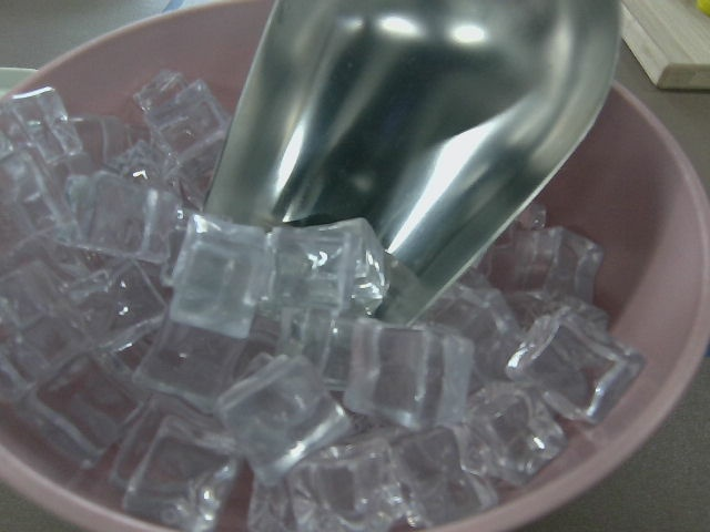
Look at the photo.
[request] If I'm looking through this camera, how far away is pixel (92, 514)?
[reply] Roughly 8.0 cm from the viewpoint.
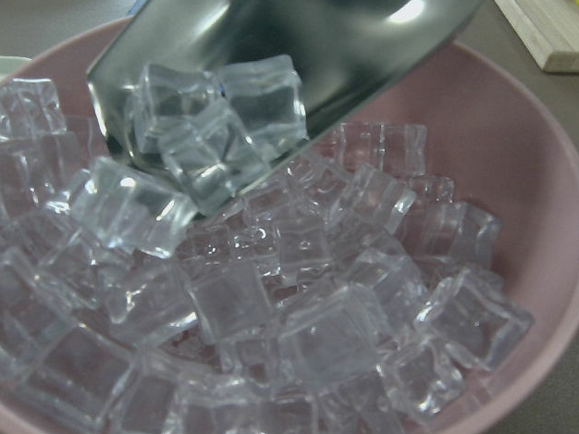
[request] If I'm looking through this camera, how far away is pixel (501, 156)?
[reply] Roughly 16.3 cm from the viewpoint.
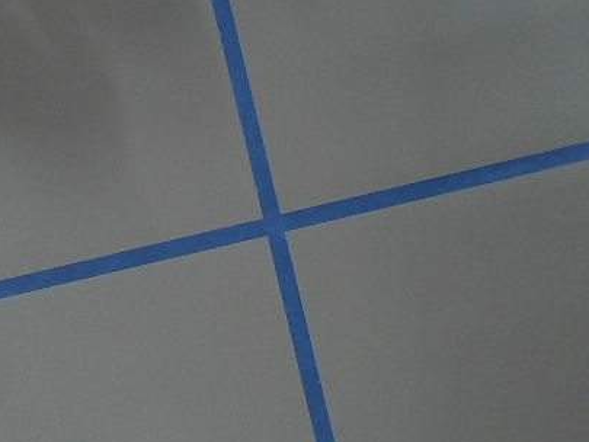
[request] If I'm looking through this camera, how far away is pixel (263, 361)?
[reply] Roughly 36.0 cm from the viewpoint.
